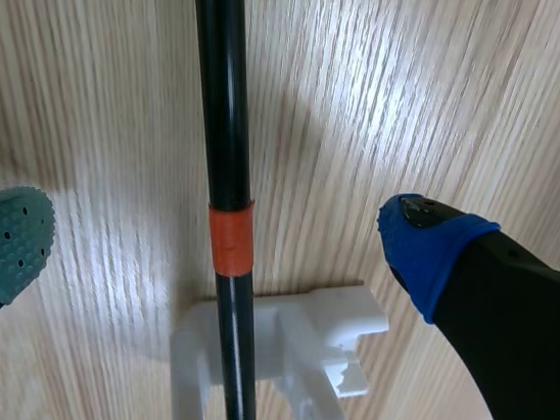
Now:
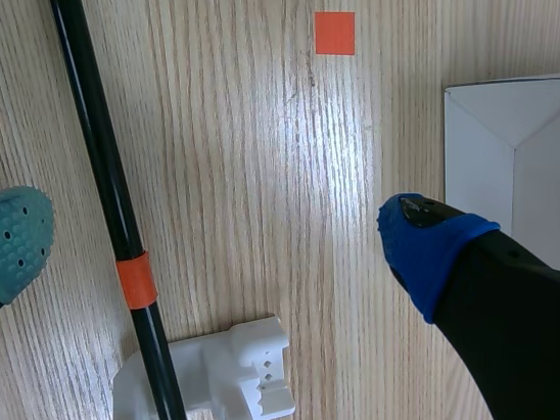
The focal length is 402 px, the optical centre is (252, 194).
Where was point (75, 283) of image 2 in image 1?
[134, 216]
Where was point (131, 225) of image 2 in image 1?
[244, 162]
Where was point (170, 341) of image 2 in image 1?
hidden
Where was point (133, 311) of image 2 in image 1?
[220, 276]
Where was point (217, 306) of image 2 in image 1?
[303, 264]
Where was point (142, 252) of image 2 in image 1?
[247, 204]
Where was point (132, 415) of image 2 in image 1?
[196, 390]
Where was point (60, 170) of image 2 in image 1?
[138, 55]
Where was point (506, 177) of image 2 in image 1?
out of view
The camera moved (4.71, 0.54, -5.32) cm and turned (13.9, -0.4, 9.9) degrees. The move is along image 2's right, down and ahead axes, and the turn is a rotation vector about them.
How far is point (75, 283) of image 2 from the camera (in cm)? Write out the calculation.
Same point in image 1: (134, 216)
Lens distortion: small
Corrected for the turn = (134, 216) rotated by (-13.9, 0.4, -9.9) degrees = (146, 338)
Parallax in x = 146 - 75 = 71 px
Pixels from centre = 146 - 252 = -106 px
Depth = (focal length * move right - pixels from centre * move ahead) / parallax = (402 * 4.71 - (-106) * (-5.32)) / 71 = (1893.42 - 563.92) / 71 = 1329.5 / 71 = 18.7 cm
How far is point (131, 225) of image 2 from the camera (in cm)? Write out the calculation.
Same point in image 1: (244, 162)
Lens distortion: small
Corrected for the turn = (244, 162) rotated by (-13.9, 0.4, -9.9) degrees = (250, 261)
Parallax in x = 250 - 131 = 119 px
Pixels from centre = 250 - 252 = -2 px
Depth = (focal length * move right - pixels from centre * move ahead) / parallax = (402 * 4.71 - (-2) * (-5.32)) / 119 = (1893.42 - 10.64) / 119 = 1882.78 / 119 = 15.8 cm
